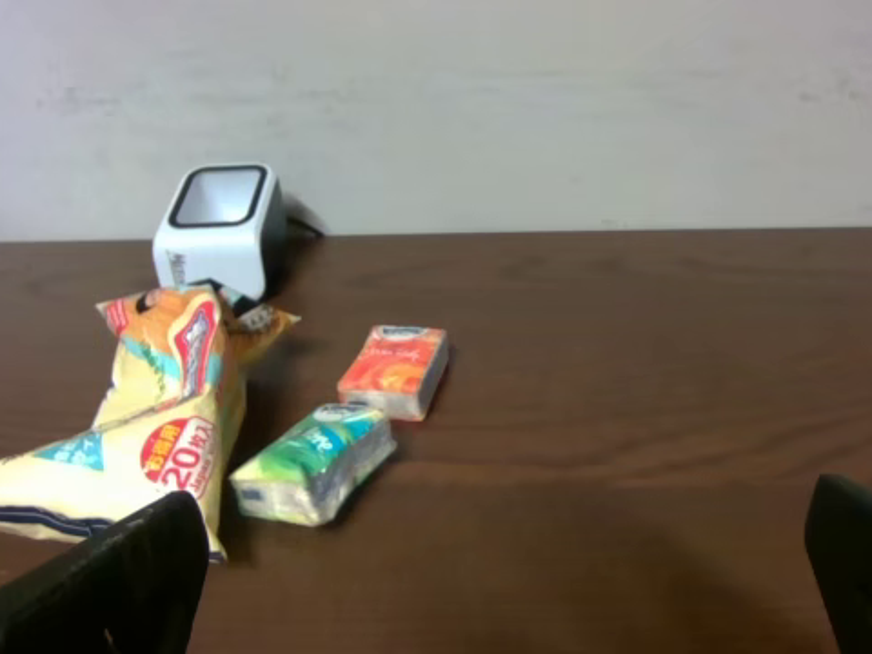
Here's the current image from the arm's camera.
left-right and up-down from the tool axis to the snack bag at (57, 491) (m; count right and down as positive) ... (-0.194, 0.103)
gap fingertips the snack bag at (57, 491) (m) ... 0.256
